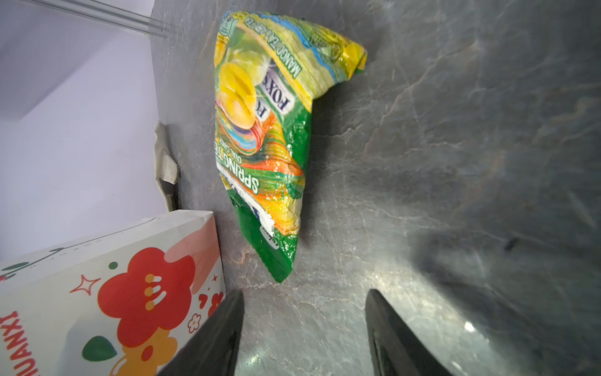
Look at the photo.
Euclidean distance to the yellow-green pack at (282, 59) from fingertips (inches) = 4.2
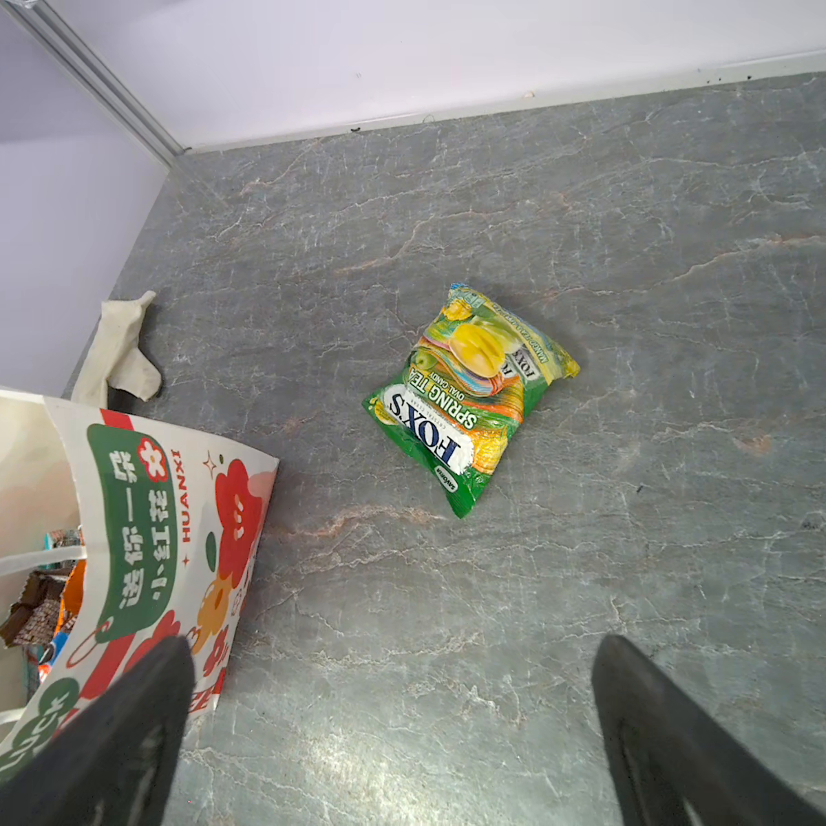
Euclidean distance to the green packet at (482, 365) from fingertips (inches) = 11.1
